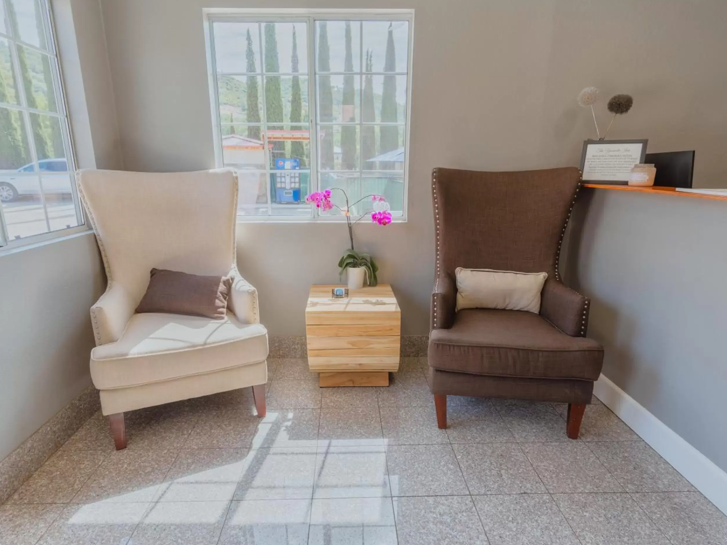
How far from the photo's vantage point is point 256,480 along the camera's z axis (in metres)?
1.57

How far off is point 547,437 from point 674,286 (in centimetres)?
88

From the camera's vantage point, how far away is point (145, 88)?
2.28 metres

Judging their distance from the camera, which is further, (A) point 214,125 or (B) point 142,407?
(A) point 214,125

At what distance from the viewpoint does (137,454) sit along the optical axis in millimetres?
1715

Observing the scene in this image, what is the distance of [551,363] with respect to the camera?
170cm

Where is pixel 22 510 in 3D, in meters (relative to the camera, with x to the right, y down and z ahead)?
(-1.28, 0.89, 1.42)

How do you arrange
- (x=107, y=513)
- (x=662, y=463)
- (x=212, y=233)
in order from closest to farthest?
1. (x=107, y=513)
2. (x=662, y=463)
3. (x=212, y=233)

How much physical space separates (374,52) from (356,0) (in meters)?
0.28

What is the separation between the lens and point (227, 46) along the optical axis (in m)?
2.35

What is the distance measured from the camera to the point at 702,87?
2303mm

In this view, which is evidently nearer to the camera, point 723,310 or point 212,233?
point 723,310

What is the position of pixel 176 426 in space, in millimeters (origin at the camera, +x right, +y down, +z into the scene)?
(-940, 772, 1915)

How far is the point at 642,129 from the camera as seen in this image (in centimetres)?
236

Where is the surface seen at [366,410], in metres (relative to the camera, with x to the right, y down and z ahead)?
(0.01, 0.74, 2.06)

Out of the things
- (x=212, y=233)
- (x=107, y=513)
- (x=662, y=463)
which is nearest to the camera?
(x=107, y=513)

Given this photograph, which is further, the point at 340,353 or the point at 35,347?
the point at 340,353

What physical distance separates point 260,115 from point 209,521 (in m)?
2.16

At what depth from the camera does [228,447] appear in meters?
1.76

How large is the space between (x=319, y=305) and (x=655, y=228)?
1.67 m

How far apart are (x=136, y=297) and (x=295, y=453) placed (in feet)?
3.97

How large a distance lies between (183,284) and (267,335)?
52 centimetres

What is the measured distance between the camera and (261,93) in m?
2.40
